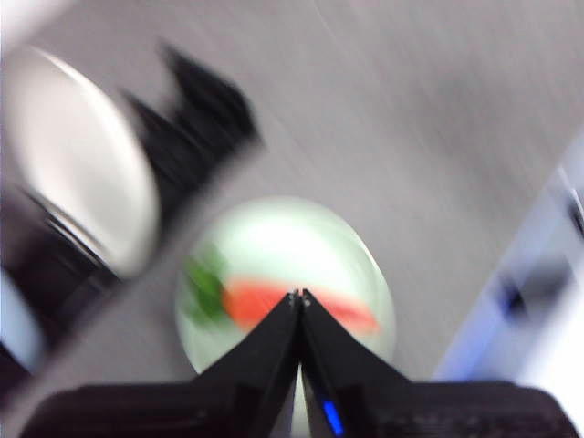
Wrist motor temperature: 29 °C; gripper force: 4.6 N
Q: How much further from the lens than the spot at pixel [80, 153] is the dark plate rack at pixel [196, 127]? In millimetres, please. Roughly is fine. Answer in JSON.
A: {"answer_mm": 79}
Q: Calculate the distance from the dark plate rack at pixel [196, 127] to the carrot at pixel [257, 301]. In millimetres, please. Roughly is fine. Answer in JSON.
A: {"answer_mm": 246}
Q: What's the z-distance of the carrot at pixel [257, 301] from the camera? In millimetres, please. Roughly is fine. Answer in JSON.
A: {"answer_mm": 377}
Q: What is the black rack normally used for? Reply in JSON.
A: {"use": "holding plates or dishes upright"}
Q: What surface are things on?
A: They are on a plain grey surface.
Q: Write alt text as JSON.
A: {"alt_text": "Blurry view over a gripper of an orange carrot-like item with a green end on a pale round plate, beside a black rack holding a white dish."}
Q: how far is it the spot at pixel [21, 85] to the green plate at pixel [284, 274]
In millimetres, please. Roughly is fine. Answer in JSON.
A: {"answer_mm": 311}
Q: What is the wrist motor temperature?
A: The wrist motor temperature is 29 °C.
